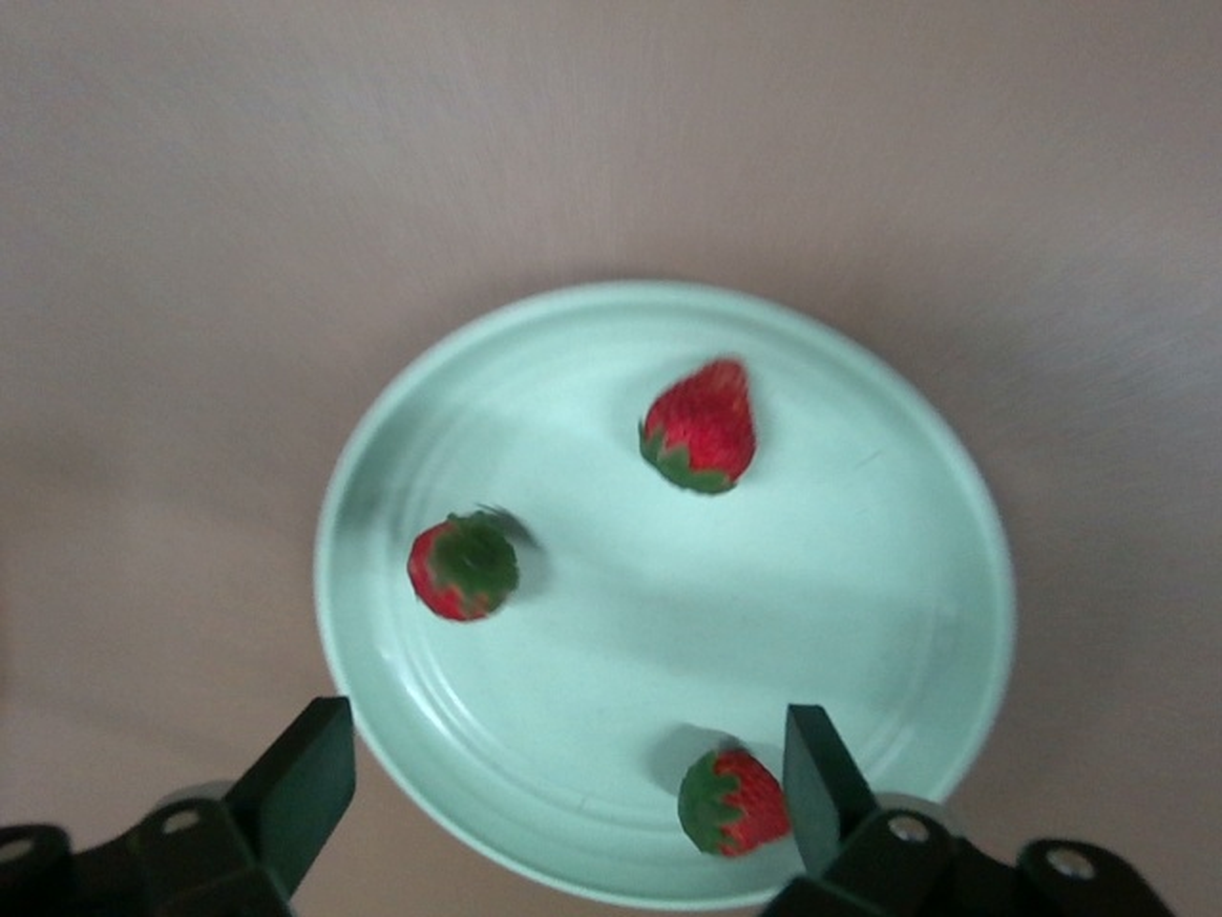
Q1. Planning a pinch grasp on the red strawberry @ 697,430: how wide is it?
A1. Somewhere near 2.9 centimeters.

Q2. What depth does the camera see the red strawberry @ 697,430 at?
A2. It's 19.2 centimeters away.

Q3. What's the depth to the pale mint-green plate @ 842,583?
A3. The depth is 22.3 centimeters.

